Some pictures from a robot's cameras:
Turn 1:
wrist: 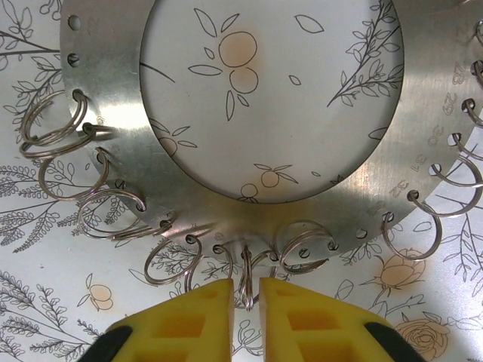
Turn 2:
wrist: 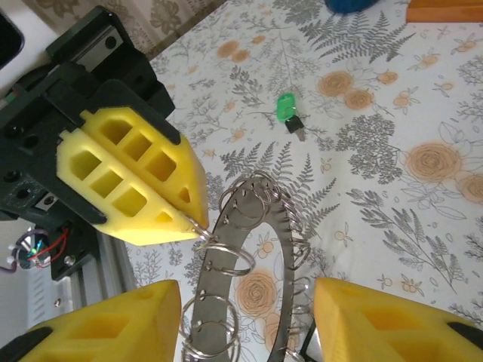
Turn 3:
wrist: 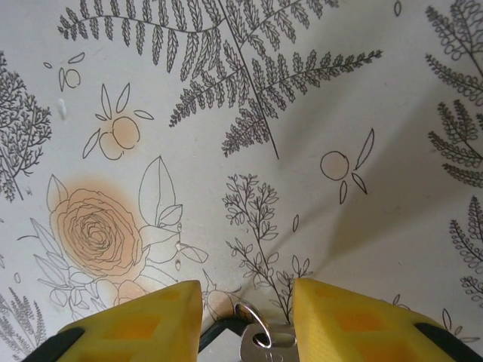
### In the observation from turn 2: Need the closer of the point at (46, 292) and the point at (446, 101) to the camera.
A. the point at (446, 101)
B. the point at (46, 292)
A

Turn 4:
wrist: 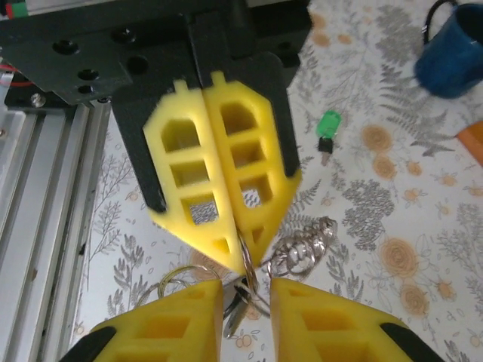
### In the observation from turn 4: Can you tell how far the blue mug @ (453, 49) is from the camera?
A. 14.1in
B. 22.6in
A

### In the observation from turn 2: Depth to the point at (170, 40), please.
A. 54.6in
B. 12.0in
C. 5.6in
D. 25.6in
D

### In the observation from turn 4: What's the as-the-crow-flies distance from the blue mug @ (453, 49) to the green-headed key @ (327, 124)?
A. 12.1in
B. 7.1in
B

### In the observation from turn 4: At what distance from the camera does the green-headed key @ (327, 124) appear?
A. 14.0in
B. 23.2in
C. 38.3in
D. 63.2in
A

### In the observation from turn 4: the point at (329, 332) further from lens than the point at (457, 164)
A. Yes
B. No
B

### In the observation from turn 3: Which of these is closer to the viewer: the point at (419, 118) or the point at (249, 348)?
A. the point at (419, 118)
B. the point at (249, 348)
A

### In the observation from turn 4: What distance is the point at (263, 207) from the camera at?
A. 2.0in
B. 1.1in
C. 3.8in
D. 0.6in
C

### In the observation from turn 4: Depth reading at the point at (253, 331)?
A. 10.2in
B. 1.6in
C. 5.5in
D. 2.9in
A

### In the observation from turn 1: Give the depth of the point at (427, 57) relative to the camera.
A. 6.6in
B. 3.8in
B

